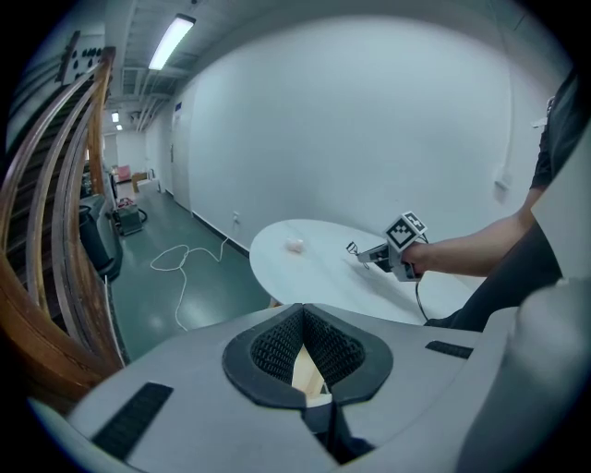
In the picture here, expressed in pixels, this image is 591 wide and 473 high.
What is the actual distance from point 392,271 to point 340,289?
14.6 cm

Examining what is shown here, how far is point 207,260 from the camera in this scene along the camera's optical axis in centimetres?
126.2

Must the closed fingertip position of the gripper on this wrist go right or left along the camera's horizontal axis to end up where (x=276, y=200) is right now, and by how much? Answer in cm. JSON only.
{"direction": "left", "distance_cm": 18.2}

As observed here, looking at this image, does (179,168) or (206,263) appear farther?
(179,168)

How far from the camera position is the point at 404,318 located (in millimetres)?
289

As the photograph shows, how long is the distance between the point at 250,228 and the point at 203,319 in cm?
84.5

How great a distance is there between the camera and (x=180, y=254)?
1.224 metres

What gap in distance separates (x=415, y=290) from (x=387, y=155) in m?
0.627

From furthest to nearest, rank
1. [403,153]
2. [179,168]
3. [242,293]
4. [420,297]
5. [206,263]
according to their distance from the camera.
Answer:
[179,168]
[206,263]
[242,293]
[403,153]
[420,297]

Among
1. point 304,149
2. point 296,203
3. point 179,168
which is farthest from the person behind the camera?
point 179,168

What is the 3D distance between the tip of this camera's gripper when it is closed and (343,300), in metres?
0.260

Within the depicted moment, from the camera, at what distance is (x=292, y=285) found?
337mm

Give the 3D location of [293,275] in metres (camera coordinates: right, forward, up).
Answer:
(-0.018, 0.364, -0.107)

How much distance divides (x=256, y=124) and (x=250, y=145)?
17.0cm

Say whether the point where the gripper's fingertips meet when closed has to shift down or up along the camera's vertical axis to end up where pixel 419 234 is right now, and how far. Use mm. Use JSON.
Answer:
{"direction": "up", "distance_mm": 57}

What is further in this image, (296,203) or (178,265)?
(178,265)

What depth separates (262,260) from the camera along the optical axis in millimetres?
391

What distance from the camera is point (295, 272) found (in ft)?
1.231

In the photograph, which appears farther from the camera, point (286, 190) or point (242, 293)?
point (242, 293)

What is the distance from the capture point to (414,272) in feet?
0.923

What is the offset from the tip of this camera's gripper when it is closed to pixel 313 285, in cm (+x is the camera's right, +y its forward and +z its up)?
(2.7, 24.1, -7.5)

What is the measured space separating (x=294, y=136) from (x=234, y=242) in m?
1.230

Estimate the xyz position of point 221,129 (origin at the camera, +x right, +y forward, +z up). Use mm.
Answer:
(-763, 1050, 1029)

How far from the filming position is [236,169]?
110.8 centimetres

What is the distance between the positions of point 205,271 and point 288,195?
103.8 centimetres

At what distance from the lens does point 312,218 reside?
911 mm

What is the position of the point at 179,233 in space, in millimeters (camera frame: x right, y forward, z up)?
(-1599, 1515, 35)
